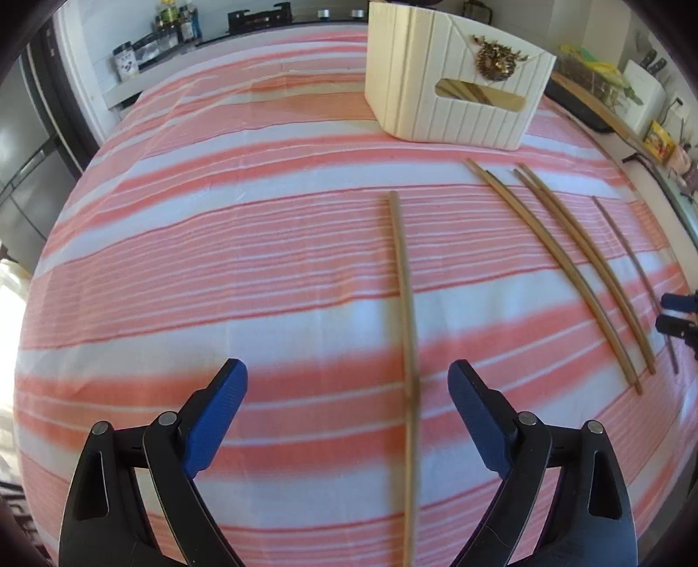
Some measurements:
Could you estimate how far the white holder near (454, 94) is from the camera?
16.6 centimetres.
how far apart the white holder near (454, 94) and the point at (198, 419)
26.2 centimetres.
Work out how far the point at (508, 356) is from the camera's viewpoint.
12.3 centimetres.
